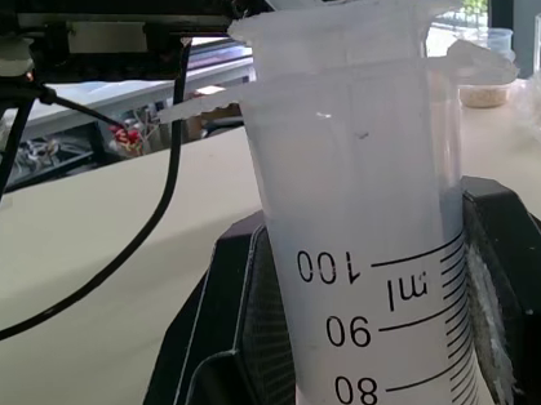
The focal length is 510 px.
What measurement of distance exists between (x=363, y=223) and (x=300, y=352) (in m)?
0.02

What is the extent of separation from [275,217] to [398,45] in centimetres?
3.1

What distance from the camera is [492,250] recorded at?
0.222 ft

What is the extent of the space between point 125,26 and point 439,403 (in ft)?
0.41

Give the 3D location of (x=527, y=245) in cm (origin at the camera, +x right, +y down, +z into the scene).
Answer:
(3.5, 0.6, 6.7)

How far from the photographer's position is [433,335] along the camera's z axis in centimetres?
7.7

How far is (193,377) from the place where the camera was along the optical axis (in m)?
0.06

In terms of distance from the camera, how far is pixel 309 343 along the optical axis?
0.08 meters

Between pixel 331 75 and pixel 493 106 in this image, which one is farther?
pixel 493 106

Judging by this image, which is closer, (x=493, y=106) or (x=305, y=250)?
(x=305, y=250)

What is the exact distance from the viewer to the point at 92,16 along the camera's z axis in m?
0.13

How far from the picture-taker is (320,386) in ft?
0.27

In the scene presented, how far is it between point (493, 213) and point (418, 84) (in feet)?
0.07

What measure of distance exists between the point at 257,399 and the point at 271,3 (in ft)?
0.20

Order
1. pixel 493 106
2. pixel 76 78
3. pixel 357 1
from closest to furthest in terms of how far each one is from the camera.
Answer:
pixel 357 1 < pixel 76 78 < pixel 493 106

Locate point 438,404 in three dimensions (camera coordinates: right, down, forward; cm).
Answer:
(2.7, 3.3, 8.1)

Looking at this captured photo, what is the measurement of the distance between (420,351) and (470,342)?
12 mm

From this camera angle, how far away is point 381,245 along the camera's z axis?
73 millimetres

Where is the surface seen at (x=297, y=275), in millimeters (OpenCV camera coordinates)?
(4, 11, 79)

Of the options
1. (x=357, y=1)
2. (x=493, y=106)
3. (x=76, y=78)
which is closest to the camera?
(x=357, y=1)

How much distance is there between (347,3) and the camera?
0.07 metres

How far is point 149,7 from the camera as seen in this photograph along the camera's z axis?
5.50 inches
